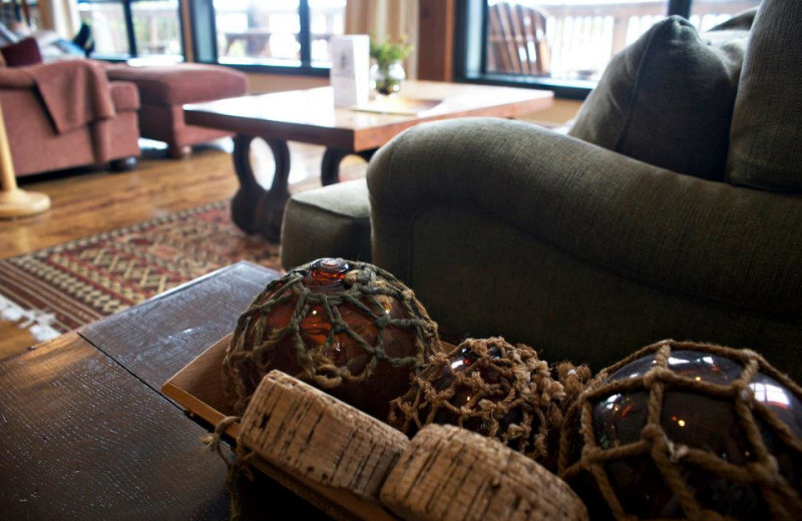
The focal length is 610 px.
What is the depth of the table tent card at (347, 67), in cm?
217.8
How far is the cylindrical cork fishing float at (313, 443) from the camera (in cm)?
37.6
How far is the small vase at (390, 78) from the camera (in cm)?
233.0
